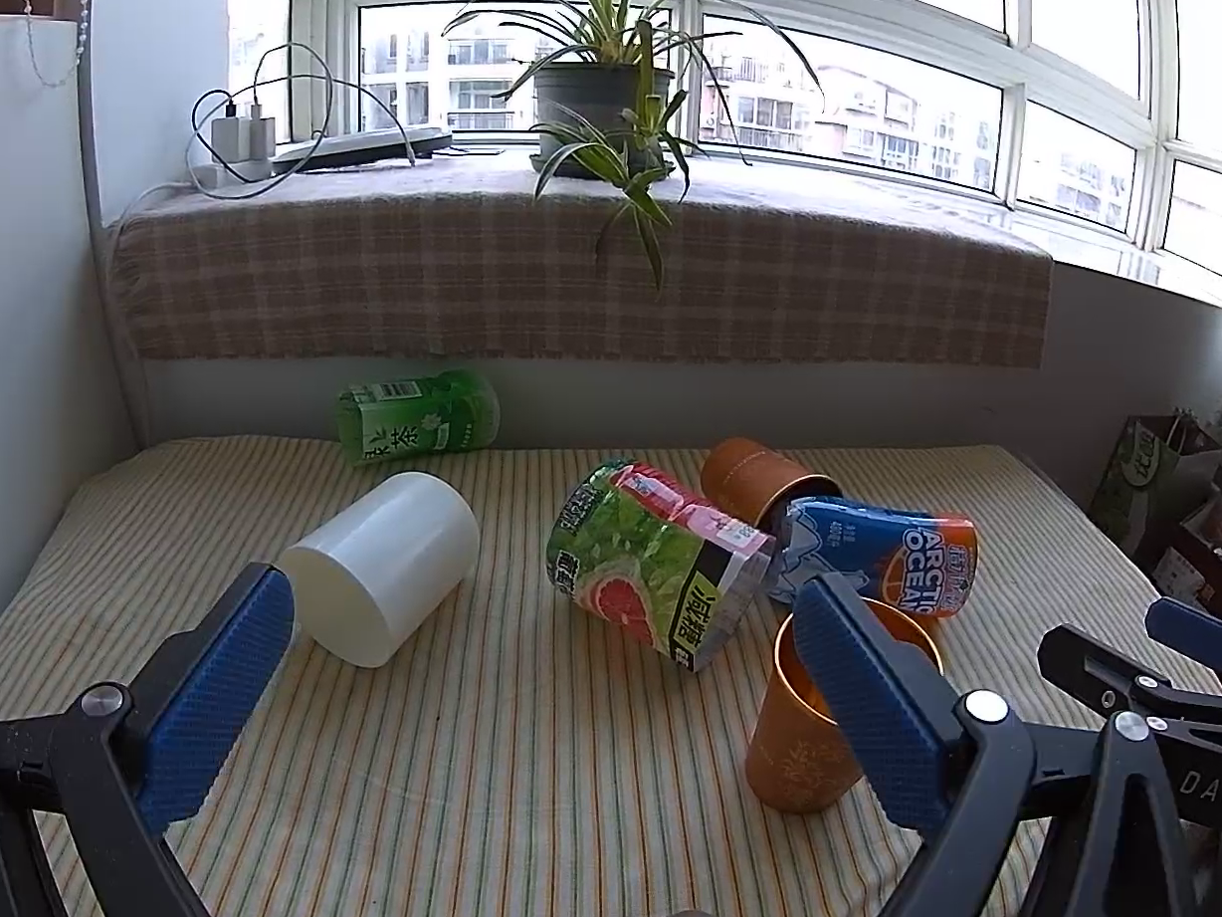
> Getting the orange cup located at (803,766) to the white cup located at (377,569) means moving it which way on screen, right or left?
Left.
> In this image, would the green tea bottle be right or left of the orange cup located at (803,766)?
Left.
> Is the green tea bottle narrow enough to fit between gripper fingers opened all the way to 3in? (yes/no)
Yes.
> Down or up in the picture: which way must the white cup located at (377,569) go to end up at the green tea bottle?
Up.
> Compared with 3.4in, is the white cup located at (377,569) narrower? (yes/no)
Yes.
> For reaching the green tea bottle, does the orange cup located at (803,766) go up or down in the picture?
Up.
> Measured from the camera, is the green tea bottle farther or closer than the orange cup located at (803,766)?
Farther.
